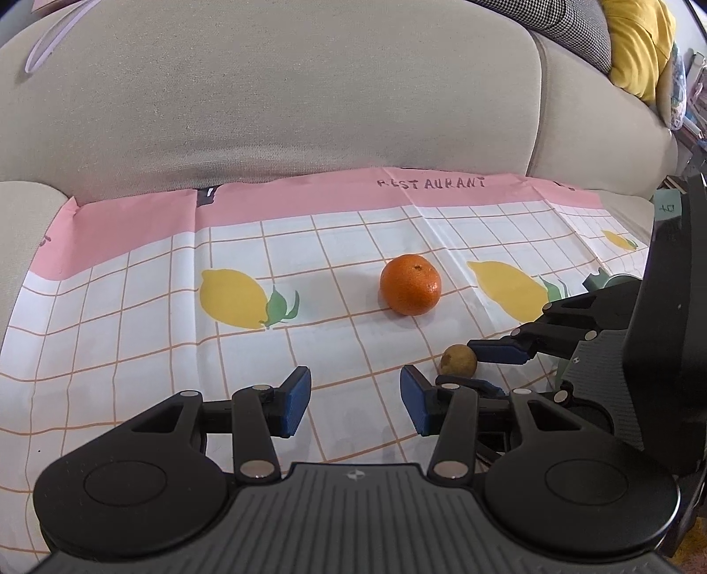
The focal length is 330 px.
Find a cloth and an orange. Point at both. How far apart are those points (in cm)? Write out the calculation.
Cloth: at (146, 300), depth ≈ 22.7 cm
Orange: at (411, 284), depth ≈ 23.3 cm
Offset across the image ≈ 20.8 cm
Depth offset = 23.3 - 22.7 = 0.6 cm
Straight-line distance = √(offset across the image² + depth offset²) = √(20.8² + 0.6²) = 20.8 cm
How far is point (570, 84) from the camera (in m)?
0.442
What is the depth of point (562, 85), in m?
0.438
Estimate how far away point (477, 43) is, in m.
0.362
